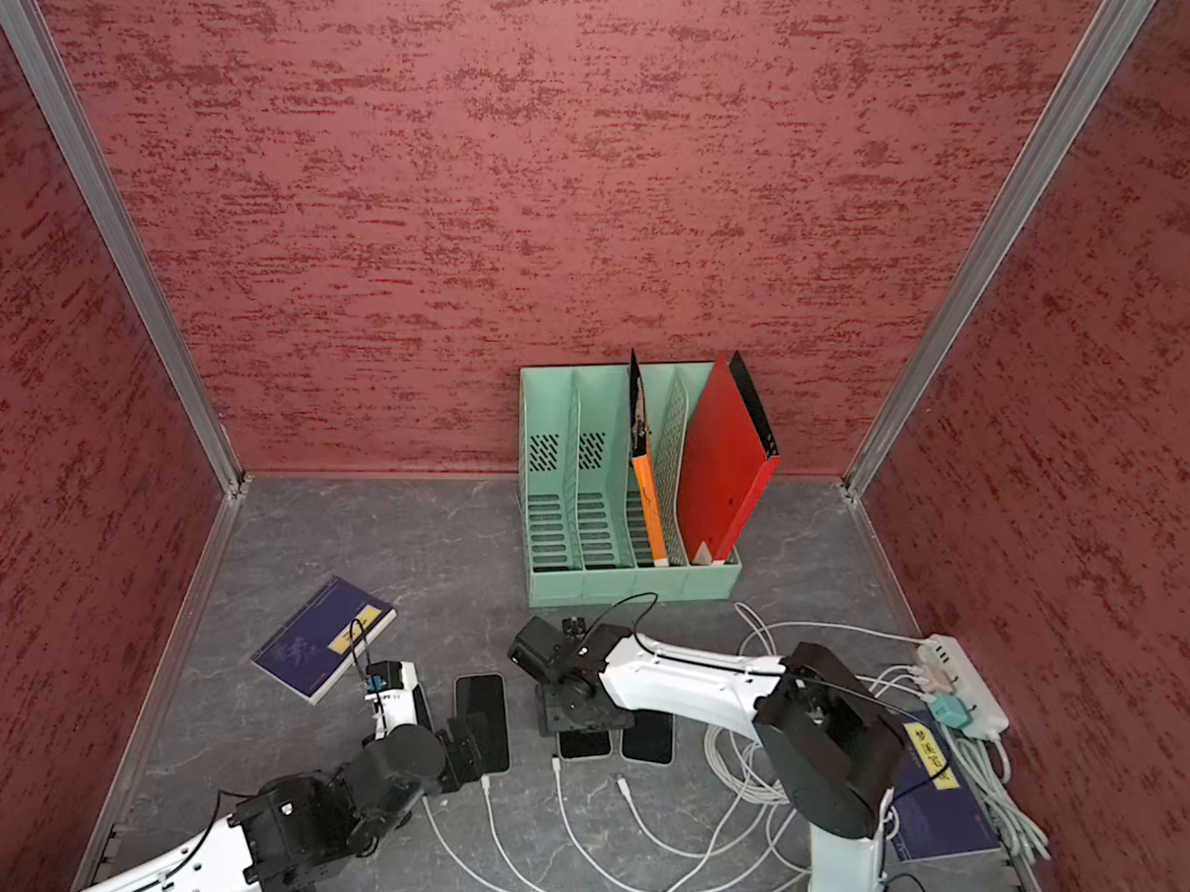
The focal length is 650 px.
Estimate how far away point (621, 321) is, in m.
1.013
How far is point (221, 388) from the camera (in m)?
1.122
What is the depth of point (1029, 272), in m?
0.863
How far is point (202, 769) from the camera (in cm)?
88.6
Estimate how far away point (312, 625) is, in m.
1.021
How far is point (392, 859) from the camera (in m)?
0.816
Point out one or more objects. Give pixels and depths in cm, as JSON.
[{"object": "red folder", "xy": [721, 454], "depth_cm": 99.7}, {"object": "bundle of white cables", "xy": [903, 690], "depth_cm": 92.4}, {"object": "orange folder", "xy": [638, 413], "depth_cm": 90.0}, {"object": "white power strip", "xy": [988, 719], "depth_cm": 90.0}, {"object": "green file organizer", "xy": [585, 530], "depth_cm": 115.4}]
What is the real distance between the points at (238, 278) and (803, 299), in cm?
84.5
